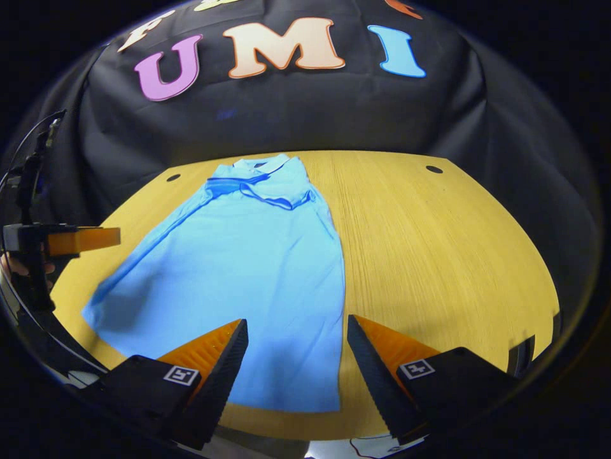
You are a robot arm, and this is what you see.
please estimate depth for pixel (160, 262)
27.1 centimetres
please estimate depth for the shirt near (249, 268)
26.0 centimetres
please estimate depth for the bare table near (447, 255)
24.7 centimetres
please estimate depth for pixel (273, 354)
16.7 centimetres
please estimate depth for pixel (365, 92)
48.2 centimetres
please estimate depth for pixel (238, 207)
37.7 centimetres
